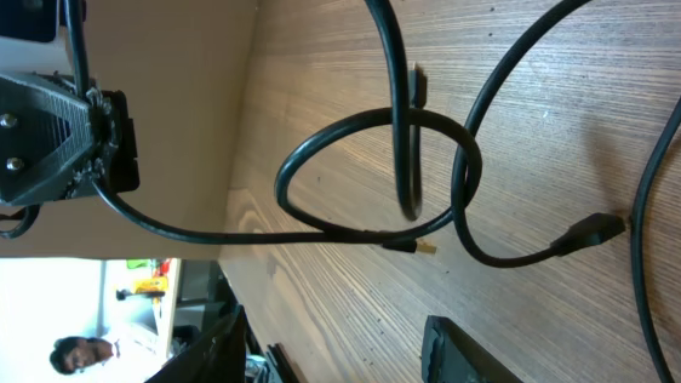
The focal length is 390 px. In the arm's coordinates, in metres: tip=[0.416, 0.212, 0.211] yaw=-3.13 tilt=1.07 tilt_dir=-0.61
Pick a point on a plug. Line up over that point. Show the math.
Plug: pixel (601, 227)
Going straight down, the gripper lands at: (670, 279)
Gap right in the image: about -0.027 m
Gap up in the image: about 0.028 m
Image right, in the arm's axes = (cos(yaw), sin(yaw)) = (cos(-3.13), sin(-3.13)) = (-1.000, -0.012)
Image up, in the arm's axes = (-sin(yaw), cos(yaw)) = (0.012, -1.000)
Move = gap right * image right + gap up * image up = -0.027 * (-1.000, -0.012) + 0.028 * (0.012, -1.000) = (0.027, -0.028) m
New position = tip + move = (0.416, 0.212) + (0.027, -0.028) = (0.443, 0.184) m
Distance to move = sqrt(0.027^2 + (-0.028)^2) = 0.039 m
Lined up to begin with (within 0.02 m)? 0.039 >= 0.02, so no
